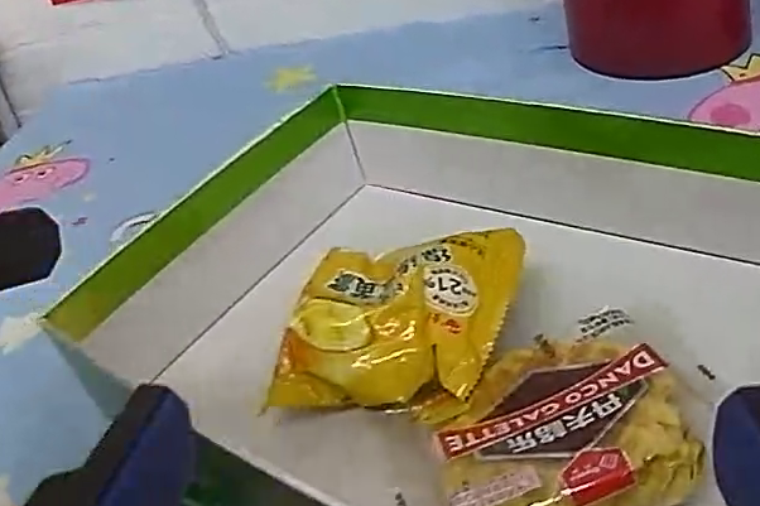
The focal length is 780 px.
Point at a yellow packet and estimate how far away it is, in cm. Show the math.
Pixel: (380, 328)
Endpoints: (281, 338), (508, 309)
Size in the image = sqrt((508 - 281)^2 + (338 - 309)^2) = 229 px
Physical size: about 9.2 cm
Distance from the camera = focal length * physical size / size in the image = 780 * 9.2 / 229 = 31.3 cm
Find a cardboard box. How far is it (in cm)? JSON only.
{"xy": [703, 231], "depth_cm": 33.9}
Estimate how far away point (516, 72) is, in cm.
56.0
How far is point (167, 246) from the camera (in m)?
0.353
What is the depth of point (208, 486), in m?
0.271
